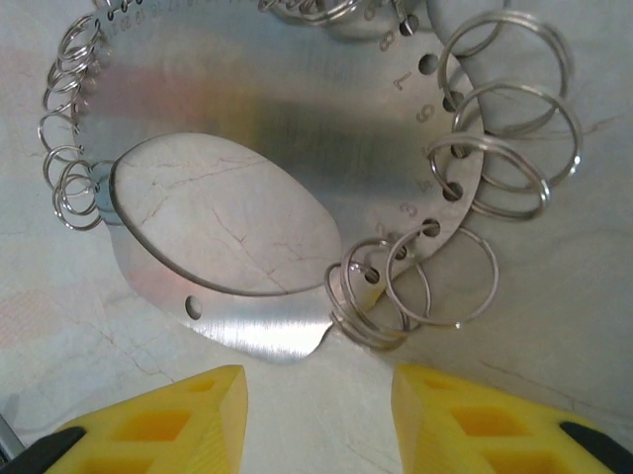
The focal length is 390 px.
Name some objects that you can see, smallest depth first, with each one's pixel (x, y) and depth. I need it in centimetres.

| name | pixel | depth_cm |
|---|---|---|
| silver metal ring | [551, 36] | 6.9 |
| silver metal ring | [472, 141] | 7.9 |
| metal ring sizer plate | [352, 110] | 9.4 |
| silver metal ring | [78, 69] | 16.8 |
| silver metal ring | [66, 53] | 17.3 |
| silver metal ring | [65, 106] | 18.0 |
| silver metal ring | [54, 77] | 18.2 |
| silver metal ring | [65, 197] | 18.7 |
| silver metal ring | [54, 154] | 19.2 |

